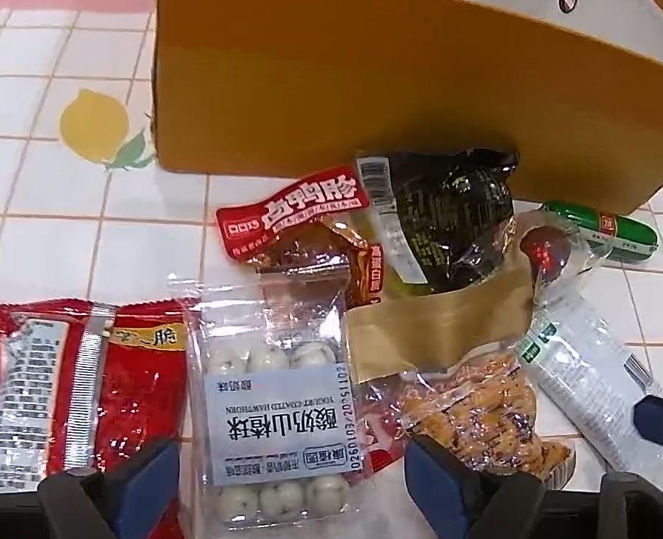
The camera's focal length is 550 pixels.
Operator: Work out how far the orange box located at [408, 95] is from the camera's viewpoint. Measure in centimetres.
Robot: 22.0 centimetres
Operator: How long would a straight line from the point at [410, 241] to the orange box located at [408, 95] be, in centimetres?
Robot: 6.9 centimetres
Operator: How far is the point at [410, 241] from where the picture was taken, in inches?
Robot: 10.1 inches
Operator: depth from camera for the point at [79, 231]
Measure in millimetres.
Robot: 223 millimetres
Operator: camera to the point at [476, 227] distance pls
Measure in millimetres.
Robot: 243 millimetres
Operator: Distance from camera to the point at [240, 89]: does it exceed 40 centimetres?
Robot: no
